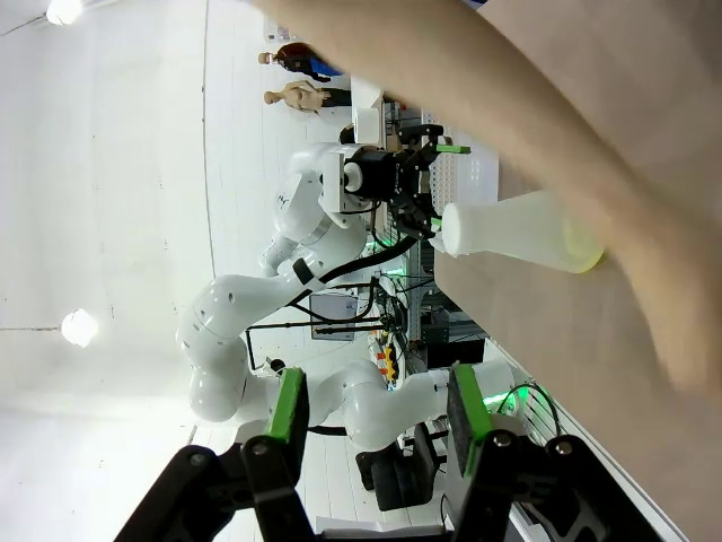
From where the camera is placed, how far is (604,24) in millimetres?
323

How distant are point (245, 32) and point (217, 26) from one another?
33.2 centimetres

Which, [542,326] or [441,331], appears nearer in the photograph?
[542,326]

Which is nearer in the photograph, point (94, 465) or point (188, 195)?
point (94, 465)

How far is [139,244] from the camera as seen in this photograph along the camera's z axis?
3956 millimetres

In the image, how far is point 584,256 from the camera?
1.262 ft

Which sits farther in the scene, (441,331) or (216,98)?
(216,98)

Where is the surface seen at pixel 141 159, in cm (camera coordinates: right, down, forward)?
(-235.6, -125.6, 380.4)

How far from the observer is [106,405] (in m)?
3.133

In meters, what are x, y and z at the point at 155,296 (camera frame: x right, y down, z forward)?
(-2.274, 0.201, 4.094)

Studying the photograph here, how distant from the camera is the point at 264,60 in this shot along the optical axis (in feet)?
12.804

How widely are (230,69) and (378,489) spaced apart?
13.809 feet

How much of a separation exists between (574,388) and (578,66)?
0.389 m

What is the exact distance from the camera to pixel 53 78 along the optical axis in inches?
128.02

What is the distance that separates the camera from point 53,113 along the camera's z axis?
334.4 cm

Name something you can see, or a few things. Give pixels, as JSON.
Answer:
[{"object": "flask", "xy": [519, 232]}]

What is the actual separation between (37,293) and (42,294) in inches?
2.56

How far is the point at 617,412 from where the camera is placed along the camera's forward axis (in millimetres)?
366
